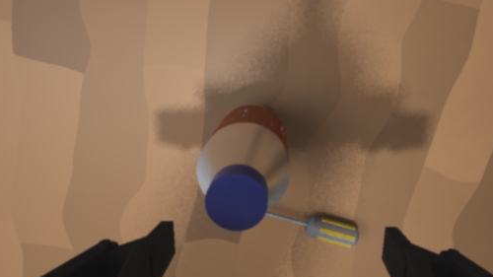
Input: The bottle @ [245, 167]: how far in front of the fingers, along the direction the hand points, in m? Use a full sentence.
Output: The approach-axis offset between the TCP and the bottle @ [245, 167] is 0.012 m.
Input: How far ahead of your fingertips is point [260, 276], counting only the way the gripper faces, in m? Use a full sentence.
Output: The approach depth from the fingertips to point [260, 276] is about 0.130 m.
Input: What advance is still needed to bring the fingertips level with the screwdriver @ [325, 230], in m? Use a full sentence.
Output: The approach depth from the fingertips to the screwdriver @ [325, 230] is about 0.111 m.
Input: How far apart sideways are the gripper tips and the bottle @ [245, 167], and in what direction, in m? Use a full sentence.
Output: Compared with the fingertips, the bottle @ [245, 167] sits off to the side by 0.017 m to the left.
